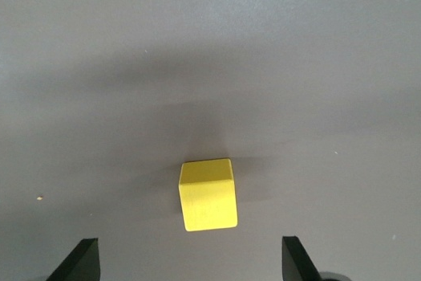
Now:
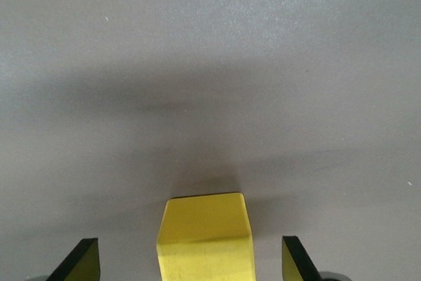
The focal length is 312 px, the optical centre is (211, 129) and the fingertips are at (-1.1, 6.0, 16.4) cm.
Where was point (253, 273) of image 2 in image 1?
[235, 203]
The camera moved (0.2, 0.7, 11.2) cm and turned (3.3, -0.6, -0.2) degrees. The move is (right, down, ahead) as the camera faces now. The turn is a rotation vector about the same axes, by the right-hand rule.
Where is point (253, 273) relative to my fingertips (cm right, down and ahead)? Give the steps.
Same point in image 1: (235, 203)
Lens distortion: small
With the camera's turn undone = (235, 203) rotated by (-3.3, 0.6, 0.2) degrees = (238, 222)
Parallax in y = 222 - 273 = -51 px
Pixels from centre = 222 - 129 = 93 px
Depth = (focal length · move down - pixels from centre · move ahead) / parallax = (312 · 0.7 - 93 · 11.2) / (-51) = (218.4 - 1041.6) / (-51) = -823.2 / (-51) = 16.1 cm
Right of the camera = (x - centre x) · depth / focal length = (253 - 211) · 16.1 / 312 = 2.2 cm
Down from the camera = (y - centre y) · depth / focal length = (273 - 129) · 16.1 / 312 = 7.4 cm
From the fingertips = (right, down, depth) - fingertips = (2.2, 7.4, 16.1) - (-1.1, 6.0, 16.4) = (3.3, 1.4, -0.3) cm
If I closed now, would that point be between the fingertips? maybe
